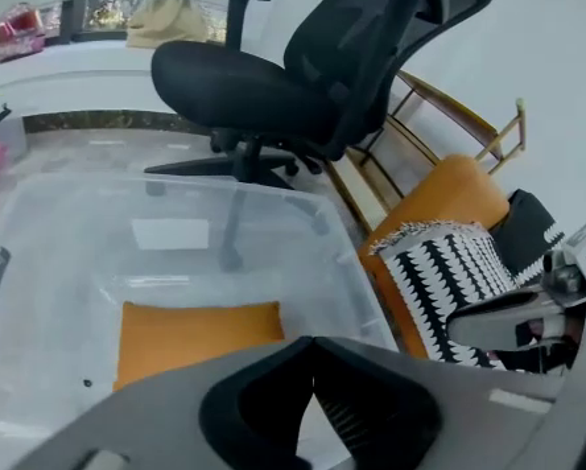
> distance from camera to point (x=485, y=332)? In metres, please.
0.104 m
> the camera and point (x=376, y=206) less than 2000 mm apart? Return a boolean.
True
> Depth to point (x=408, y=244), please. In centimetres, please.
41.0 cm
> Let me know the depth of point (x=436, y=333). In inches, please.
12.7 in
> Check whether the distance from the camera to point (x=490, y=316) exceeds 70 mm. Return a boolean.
True
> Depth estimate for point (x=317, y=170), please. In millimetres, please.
613 mm
